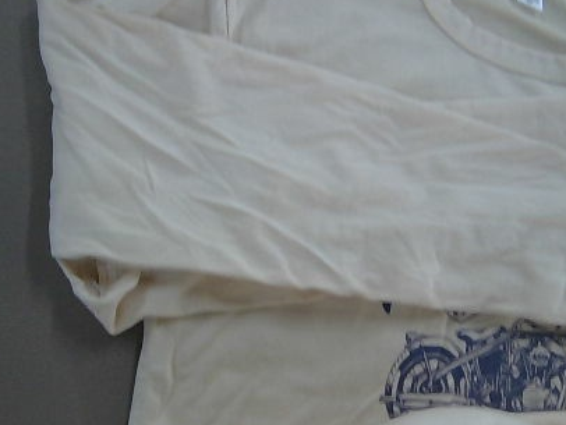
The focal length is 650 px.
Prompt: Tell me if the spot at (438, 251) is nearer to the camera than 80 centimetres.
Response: yes

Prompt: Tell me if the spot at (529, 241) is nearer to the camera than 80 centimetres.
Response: yes

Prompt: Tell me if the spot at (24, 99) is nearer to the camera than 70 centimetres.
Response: yes

